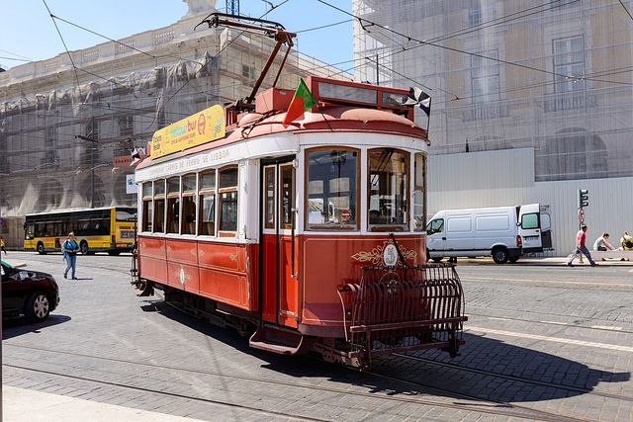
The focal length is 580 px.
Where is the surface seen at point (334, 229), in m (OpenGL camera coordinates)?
(0.22, -0.22, -6.84)

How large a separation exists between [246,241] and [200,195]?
1.79 meters

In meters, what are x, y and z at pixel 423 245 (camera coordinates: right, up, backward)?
(1.39, -0.45, -7.52)

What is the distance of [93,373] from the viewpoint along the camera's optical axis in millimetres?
7301

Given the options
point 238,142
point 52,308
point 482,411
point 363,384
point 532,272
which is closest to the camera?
point 482,411

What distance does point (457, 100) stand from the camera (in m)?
29.4

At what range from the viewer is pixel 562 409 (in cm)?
561

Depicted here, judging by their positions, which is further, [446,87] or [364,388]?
[446,87]

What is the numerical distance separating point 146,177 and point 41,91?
36.8m

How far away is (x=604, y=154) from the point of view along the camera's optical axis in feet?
85.8

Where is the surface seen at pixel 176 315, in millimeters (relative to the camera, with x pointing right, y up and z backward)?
(-2828, -2118, -11688)

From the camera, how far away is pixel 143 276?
12.5 m

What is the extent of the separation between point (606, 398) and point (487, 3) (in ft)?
87.4

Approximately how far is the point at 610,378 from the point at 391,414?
291 cm

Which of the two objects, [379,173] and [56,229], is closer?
[379,173]

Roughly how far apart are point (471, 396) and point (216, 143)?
4.93 m

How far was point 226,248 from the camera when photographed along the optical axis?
8.13m

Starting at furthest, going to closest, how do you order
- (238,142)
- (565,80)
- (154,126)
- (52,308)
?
(154,126), (565,80), (52,308), (238,142)

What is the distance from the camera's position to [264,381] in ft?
22.3

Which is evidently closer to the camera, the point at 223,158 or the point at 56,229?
the point at 223,158

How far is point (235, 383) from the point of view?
6.75 metres

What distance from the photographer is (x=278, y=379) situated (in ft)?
22.7

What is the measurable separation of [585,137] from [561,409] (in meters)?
23.6
